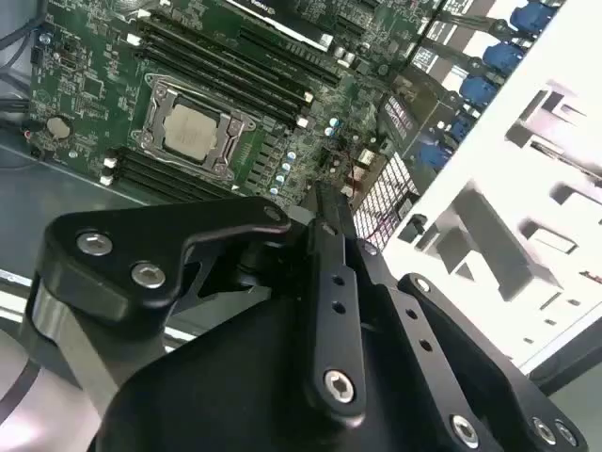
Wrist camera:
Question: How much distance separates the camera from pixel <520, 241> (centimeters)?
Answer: 40.7 cm.

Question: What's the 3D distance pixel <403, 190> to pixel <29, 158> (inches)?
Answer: 13.7 in.

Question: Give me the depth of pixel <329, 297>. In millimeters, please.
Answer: 87 mm.

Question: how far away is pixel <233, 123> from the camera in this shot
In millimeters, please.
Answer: 333 mm.

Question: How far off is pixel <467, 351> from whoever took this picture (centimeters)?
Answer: 10.1 cm.

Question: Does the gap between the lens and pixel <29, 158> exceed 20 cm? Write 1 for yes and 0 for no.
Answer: 1

